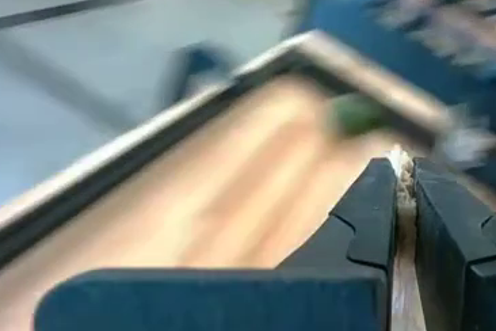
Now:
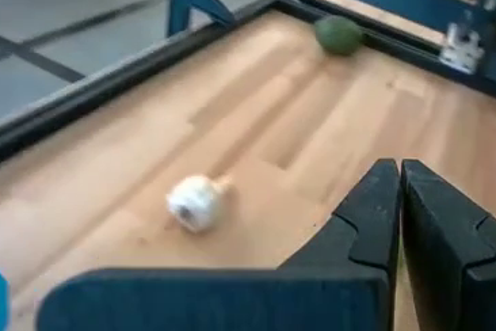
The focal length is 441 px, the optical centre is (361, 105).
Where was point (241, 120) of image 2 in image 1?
[252, 222]
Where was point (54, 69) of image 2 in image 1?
[17, 57]
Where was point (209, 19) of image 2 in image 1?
[221, 88]
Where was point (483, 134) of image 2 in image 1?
hidden
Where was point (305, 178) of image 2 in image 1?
hidden
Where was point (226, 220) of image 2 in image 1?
out of view
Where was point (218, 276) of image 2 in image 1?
on the gripper
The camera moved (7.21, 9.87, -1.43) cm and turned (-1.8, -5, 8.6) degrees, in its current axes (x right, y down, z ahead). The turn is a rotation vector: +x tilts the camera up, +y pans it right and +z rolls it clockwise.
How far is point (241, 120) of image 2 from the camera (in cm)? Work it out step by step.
Same point in image 1: (252, 222)
Lens distortion: small
Corrected for the turn = (252, 222) rotated by (1.8, 5, -8.6) degrees = (310, 217)
Parallax in y = 217 - 120 = 97 px
Pixels from centre = 217 - 105 = 112 px
Depth = (focal length * move down - pixels from centre * move ahead) / parallax = (441 * 9.87 - 112 * (-1.43)) / 97 = (4352.67 - (-160.16)) / 97 = 4512.83 / 97 = 46.5 cm
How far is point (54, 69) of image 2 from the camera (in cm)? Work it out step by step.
Same point in image 1: (17, 57)
Lens distortion: too large to triangulate
Estimated depth ~ 179.2 cm
